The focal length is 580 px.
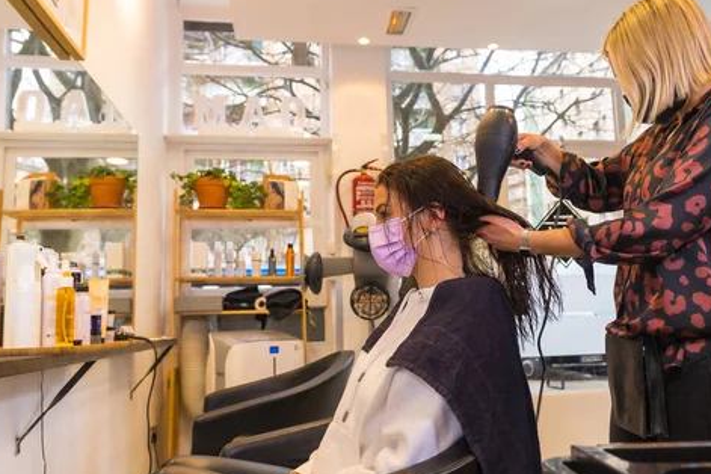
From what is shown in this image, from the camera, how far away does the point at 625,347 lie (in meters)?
1.13

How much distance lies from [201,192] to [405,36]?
1.59m

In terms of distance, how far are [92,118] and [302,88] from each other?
229 centimetres

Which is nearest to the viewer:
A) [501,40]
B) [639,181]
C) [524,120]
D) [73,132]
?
[639,181]

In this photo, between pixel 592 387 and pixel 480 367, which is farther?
pixel 592 387

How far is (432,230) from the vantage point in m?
1.38

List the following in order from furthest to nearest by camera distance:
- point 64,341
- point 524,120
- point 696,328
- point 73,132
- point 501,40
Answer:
point 524,120
point 501,40
point 73,132
point 64,341
point 696,328

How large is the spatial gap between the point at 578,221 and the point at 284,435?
3.41 ft

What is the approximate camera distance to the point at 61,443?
6.10 feet

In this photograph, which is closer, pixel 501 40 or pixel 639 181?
pixel 639 181

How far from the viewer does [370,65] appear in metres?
4.13

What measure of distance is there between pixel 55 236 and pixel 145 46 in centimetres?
183

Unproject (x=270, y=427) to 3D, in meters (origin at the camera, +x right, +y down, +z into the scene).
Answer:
(-0.31, 0.70, 2.13)

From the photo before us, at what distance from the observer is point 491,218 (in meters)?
1.29

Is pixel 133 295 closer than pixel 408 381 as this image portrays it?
No

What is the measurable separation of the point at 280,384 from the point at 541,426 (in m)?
2.11

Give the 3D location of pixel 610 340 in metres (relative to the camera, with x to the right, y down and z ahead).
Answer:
(0.55, 0.22, 1.22)

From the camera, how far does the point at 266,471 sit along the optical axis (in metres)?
1.38

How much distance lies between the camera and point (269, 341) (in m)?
3.22

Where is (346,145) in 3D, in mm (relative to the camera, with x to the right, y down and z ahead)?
(-59, -627, 4044)

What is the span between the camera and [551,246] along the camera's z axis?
1161 mm

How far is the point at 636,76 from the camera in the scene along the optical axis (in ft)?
3.88

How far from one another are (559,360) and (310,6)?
2862mm
